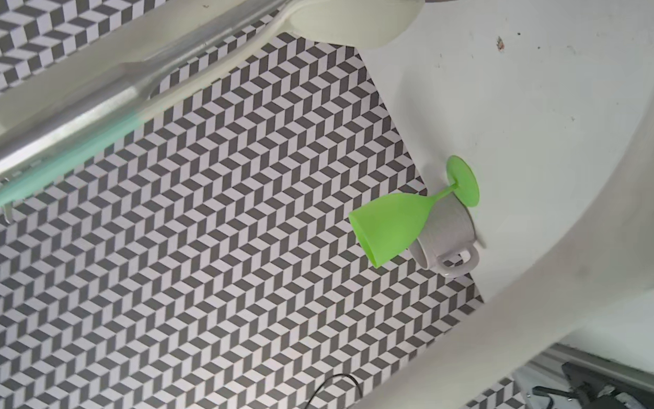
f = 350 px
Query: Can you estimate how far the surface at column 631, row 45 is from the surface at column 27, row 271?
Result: 823 mm.
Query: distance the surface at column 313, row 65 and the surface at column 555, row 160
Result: 472 mm.
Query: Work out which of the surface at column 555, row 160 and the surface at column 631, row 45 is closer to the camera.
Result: The surface at column 631, row 45.
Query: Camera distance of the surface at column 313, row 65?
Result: 690 mm.
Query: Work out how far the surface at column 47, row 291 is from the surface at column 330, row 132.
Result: 573 mm.
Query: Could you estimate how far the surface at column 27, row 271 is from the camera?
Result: 597 mm.
